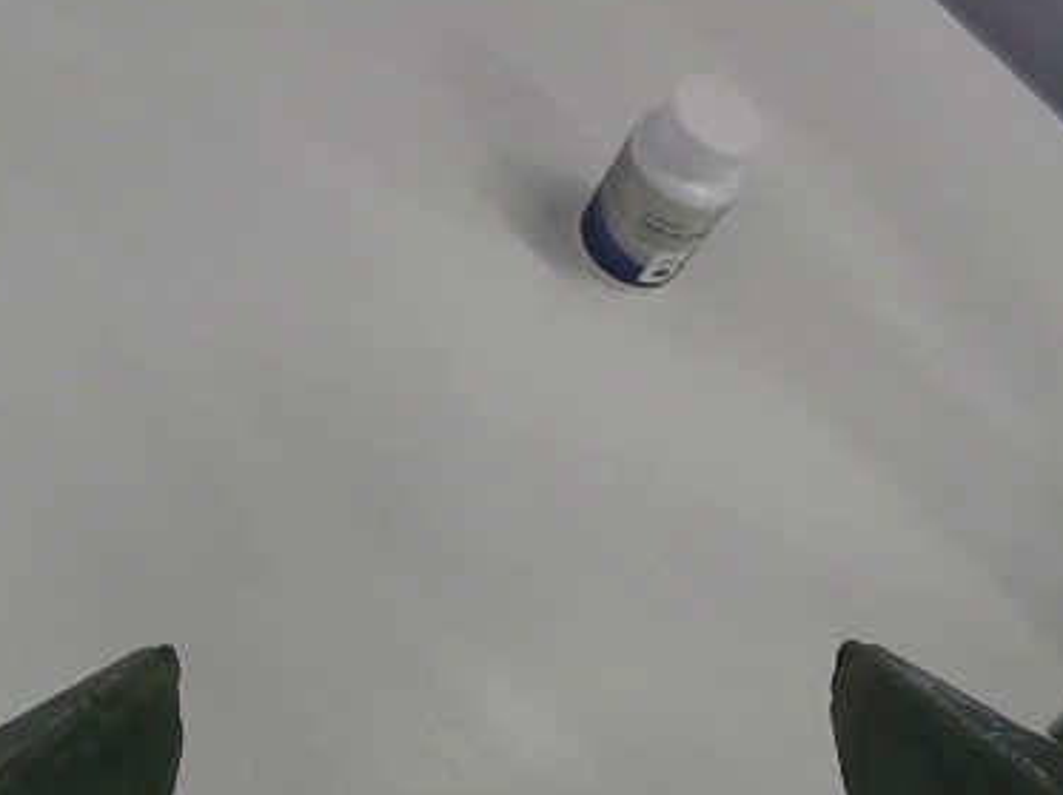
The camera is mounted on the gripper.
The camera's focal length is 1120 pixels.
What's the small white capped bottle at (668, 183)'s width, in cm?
~4.8 centimeters
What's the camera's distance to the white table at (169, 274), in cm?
~42.1 centimeters
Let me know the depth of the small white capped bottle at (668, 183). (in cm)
~43.7 centimeters
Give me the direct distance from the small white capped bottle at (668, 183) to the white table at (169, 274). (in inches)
~7.7 inches
